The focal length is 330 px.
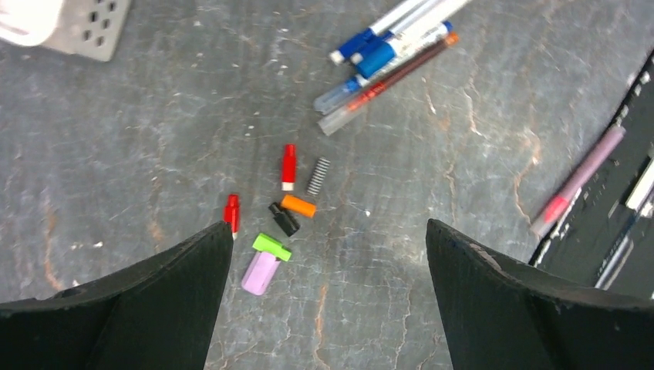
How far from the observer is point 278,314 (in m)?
0.322

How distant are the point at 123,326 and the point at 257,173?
239 mm

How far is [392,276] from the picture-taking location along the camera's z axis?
31.8 cm

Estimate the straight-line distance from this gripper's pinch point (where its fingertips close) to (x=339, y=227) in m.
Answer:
0.164

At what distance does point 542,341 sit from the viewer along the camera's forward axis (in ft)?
0.219

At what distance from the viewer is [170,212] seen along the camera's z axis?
31.0 cm

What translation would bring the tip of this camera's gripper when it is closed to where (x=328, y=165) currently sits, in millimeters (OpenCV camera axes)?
(-1, -37, 156)

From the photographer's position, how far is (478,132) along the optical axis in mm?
302

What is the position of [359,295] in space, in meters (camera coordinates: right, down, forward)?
(0.026, 0.105, 0.320)

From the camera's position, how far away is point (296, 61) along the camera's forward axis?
0.964ft

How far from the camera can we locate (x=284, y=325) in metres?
0.324

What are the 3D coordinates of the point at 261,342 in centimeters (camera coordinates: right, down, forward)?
(-6.9, 15.4, 32.6)

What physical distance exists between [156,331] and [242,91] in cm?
24.7

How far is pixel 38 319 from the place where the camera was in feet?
0.168

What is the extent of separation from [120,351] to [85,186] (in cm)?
30.1

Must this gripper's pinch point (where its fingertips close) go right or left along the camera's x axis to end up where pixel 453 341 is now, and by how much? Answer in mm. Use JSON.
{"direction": "right", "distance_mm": 44}

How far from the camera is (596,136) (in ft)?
0.992

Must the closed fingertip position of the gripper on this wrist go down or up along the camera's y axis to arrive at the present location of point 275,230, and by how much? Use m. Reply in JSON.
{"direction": "down", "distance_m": 0.023}

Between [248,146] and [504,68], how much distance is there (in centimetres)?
24.0

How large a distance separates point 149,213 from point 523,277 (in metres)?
0.315

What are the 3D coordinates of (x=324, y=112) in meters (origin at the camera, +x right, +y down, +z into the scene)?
(-0.007, -0.065, 0.294)

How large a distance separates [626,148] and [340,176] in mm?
265
